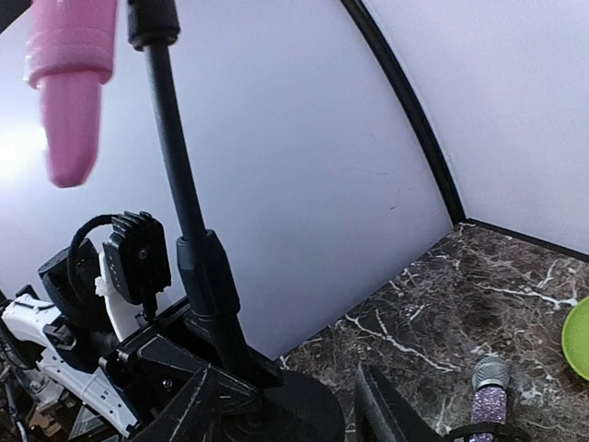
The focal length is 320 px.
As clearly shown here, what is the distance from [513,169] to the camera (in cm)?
46.4

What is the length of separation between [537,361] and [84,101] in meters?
0.497

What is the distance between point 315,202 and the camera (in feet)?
2.069

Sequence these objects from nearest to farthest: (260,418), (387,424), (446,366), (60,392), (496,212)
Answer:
(387,424), (260,418), (446,366), (496,212), (60,392)

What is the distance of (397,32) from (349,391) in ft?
2.190

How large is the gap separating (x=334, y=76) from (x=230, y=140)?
0.814 feet

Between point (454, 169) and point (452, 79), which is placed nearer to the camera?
point (452, 79)

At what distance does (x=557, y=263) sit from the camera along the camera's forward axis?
0.388 meters

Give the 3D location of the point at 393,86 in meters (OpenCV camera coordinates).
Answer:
(0.233, -0.295, 0.616)

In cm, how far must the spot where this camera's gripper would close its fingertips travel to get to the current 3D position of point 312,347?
54.4

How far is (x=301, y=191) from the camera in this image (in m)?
0.620

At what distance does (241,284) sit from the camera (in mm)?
628

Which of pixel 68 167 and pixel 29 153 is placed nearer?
pixel 68 167

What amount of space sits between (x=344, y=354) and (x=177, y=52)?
64.0 centimetres

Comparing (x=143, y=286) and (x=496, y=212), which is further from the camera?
(x=496, y=212)

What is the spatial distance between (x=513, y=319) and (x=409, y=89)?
0.493 m

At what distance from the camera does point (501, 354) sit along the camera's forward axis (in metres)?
0.342

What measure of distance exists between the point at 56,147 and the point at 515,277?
1.944 ft

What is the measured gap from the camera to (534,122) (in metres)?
0.367

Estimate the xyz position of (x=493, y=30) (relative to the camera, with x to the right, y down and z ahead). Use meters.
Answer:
(0.305, -0.281, 0.335)

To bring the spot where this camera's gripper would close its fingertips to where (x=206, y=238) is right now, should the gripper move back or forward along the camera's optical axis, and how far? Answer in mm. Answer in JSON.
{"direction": "forward", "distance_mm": 46}

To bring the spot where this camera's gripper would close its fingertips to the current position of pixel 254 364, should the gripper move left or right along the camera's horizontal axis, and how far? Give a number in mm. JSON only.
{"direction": "left", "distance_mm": 19}

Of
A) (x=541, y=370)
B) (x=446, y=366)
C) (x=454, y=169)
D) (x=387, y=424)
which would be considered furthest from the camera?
(x=454, y=169)

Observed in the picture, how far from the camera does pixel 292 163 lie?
23.84 inches

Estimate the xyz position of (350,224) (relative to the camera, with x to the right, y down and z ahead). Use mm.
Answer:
(135, 5, 657)

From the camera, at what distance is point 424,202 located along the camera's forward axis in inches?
27.24

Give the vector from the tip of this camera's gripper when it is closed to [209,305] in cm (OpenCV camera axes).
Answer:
(-3.7, -1.3, 4.9)
